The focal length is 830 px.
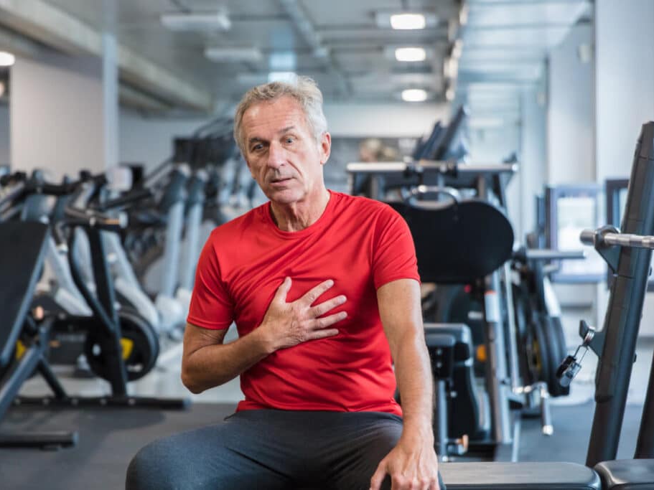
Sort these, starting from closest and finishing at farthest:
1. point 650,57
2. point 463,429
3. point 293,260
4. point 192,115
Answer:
1. point 293,260
2. point 463,429
3. point 650,57
4. point 192,115

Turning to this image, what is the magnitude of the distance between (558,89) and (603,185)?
13.6ft

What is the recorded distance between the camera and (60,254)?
202 inches

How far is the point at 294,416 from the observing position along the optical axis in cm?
169

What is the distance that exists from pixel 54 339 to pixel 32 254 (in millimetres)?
1703

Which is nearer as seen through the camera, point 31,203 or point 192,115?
point 31,203

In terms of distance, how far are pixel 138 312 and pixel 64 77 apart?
464 centimetres

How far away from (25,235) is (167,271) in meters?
2.50

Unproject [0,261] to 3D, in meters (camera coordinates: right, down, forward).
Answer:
(-1.50, 0.08, 3.80)

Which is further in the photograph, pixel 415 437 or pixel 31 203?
pixel 31 203

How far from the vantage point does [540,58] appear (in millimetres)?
8338

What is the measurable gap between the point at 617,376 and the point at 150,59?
394 inches

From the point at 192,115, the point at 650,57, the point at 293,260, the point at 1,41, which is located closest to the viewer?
the point at 293,260

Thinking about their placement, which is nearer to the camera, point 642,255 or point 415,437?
point 415,437

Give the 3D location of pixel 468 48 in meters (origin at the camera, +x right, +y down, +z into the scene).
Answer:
(1.31, -1.82, 7.70)

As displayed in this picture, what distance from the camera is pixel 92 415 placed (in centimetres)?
432

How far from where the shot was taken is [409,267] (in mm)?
1690

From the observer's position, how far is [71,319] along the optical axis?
14.3 feet

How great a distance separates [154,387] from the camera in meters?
5.09

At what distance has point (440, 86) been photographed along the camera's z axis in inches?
495

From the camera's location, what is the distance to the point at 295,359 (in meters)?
1.69

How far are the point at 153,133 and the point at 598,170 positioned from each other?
10552 millimetres

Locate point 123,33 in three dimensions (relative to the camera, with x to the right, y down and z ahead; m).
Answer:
(-2.29, -2.38, 9.34)
